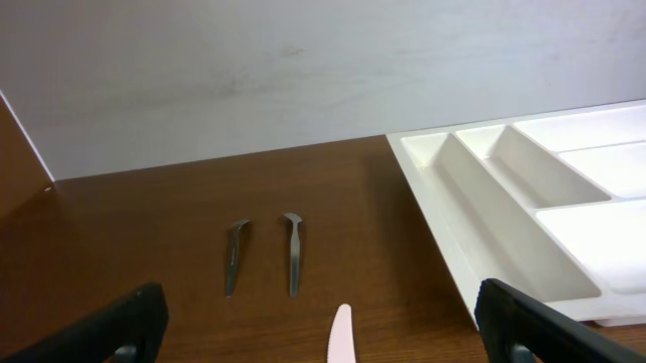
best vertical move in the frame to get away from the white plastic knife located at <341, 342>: up
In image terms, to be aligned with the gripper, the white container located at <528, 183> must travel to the left.
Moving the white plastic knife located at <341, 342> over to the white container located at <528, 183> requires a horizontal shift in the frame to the right.
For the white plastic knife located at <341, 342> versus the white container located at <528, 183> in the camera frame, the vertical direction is down.
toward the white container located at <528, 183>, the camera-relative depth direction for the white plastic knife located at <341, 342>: farther
